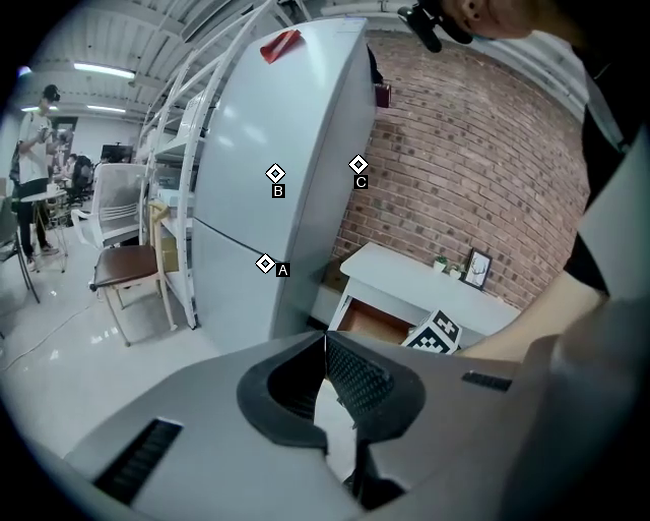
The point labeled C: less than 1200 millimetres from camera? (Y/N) Y
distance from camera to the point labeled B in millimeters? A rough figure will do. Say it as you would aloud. three hundred forty-seven millimetres
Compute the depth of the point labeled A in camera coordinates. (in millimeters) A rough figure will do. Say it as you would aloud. four hundred fifteen millimetres
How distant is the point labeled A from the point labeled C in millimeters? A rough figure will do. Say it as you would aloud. six hundred sixty-four millimetres
